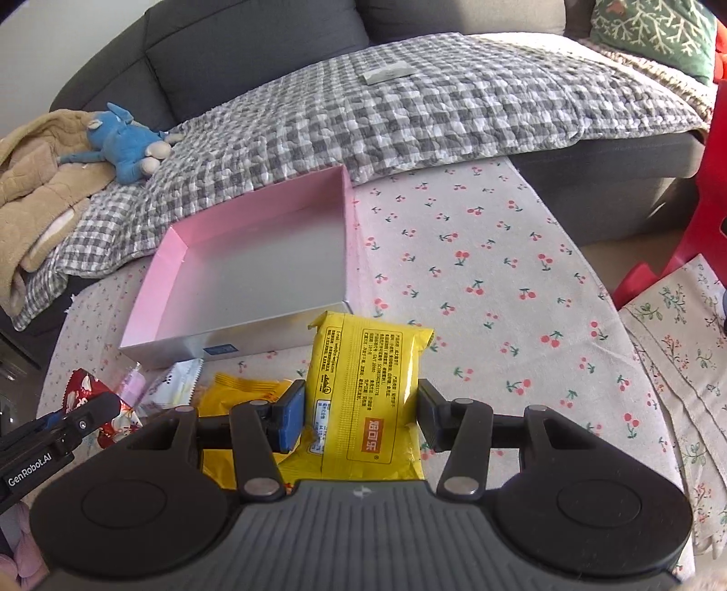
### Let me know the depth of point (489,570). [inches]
About 1.4 inches

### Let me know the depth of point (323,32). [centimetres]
About 62.1 centimetres

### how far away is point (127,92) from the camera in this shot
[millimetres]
About 659 millimetres

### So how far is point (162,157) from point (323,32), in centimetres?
About 48.7 centimetres

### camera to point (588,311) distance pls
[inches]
About 8.9 inches

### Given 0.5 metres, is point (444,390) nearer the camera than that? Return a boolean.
True

